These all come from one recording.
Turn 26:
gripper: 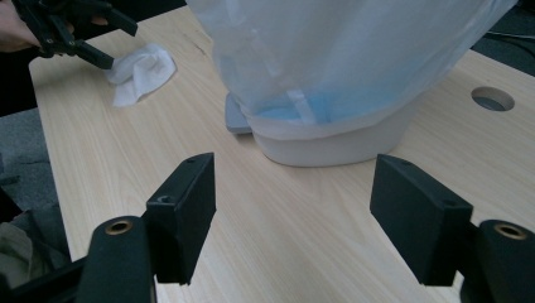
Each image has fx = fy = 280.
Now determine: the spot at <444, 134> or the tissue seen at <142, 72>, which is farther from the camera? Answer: The tissue seen at <142, 72>
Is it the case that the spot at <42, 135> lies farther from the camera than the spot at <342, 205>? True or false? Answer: True
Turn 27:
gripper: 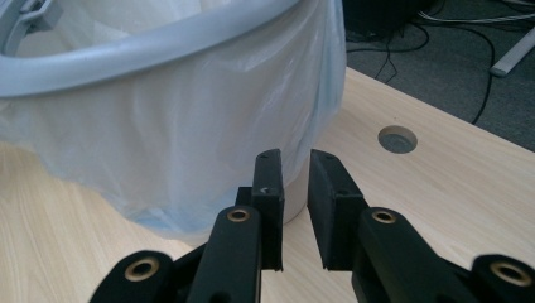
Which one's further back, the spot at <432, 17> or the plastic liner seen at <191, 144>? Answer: The spot at <432, 17>
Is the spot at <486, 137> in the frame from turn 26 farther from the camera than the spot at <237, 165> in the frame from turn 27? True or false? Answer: True
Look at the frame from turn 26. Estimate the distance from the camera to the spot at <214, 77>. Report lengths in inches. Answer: 16.9 inches
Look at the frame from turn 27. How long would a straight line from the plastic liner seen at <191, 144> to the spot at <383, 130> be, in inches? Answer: 12.1 inches
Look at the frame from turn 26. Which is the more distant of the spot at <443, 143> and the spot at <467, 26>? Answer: The spot at <443, 143>
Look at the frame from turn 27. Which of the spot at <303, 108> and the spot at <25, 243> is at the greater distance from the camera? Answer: The spot at <25, 243>
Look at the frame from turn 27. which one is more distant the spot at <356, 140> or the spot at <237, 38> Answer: The spot at <356, 140>
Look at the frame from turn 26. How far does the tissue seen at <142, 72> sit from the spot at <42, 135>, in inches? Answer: 49.6 inches
